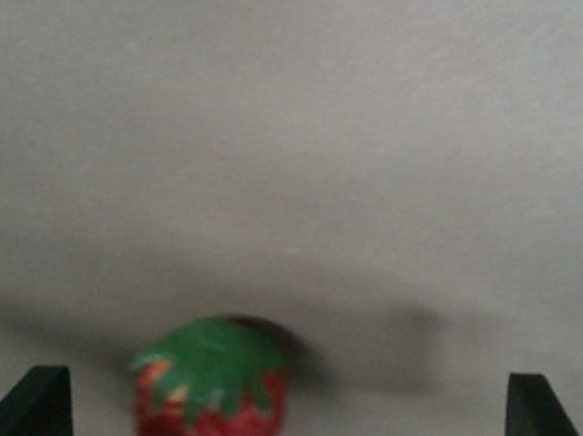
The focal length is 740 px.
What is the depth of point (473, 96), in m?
0.154
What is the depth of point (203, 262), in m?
0.160
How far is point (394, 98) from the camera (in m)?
0.154
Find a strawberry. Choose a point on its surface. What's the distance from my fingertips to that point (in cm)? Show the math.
Where the fingertips would meet: at (290, 414), depth: about 16.4 cm
Strawberry: at (209, 379), depth: about 14.4 cm
Ahead = object depth - fingertip depth = 14.4 - 16.4 = -2.0 cm
Right of the fingertips: about -1.5 cm
Down from the fingertips: about -1.4 cm
Total distance = sqrt(ahead^2 + right^2 + down^2) = sqrt((-2.0)^2 + (-1.5)^2 + (-1.4)^2) = 2.9 cm
